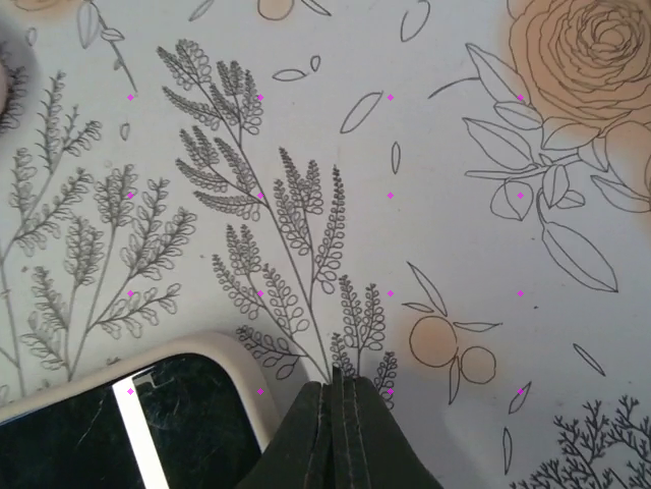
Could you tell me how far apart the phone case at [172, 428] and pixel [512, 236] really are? Best guess: 8.6 cm.
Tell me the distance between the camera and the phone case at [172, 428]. About 9.4 cm.
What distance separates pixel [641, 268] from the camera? Roughly 9.3 cm from the viewpoint.
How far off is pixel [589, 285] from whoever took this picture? Pixel [589, 285] sits about 9.4 cm away.
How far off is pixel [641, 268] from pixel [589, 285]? About 1.1 cm.
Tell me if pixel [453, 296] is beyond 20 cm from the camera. no
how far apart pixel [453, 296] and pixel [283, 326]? The distance is about 4.0 cm.
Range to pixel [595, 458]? I'd estimate 9.2 cm.
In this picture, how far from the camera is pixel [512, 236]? That's 9.7 cm.
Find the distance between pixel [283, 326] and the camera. I'd estimate 10.3 cm.
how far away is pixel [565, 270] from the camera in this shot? About 9.5 cm.
